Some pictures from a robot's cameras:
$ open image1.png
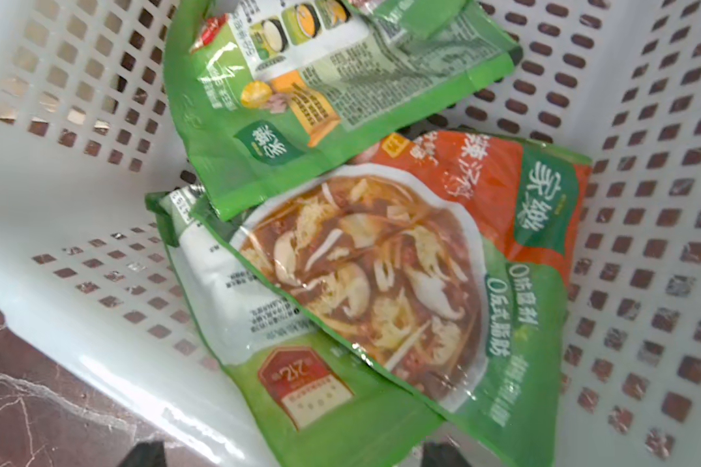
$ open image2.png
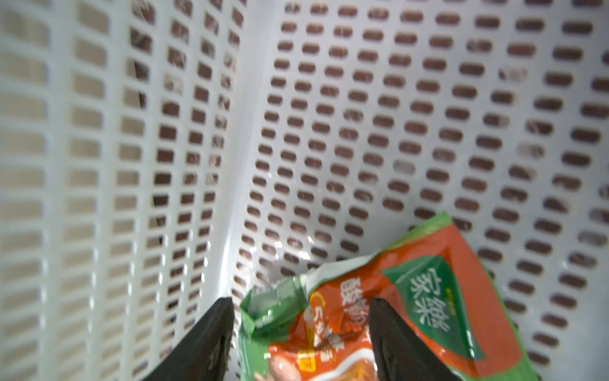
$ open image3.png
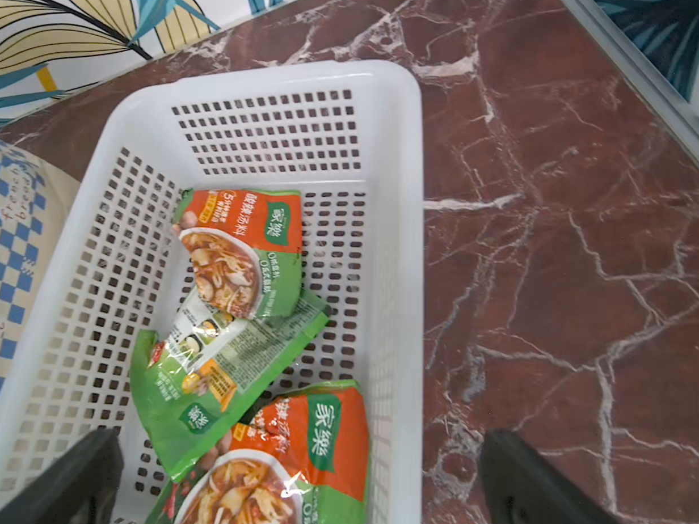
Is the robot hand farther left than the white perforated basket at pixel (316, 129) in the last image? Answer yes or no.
yes

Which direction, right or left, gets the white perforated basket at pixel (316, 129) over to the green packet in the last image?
left

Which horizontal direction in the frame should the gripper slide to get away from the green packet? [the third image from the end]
left

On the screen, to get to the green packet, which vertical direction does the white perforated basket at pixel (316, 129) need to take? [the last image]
down

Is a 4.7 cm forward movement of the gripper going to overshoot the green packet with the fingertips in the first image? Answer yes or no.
yes

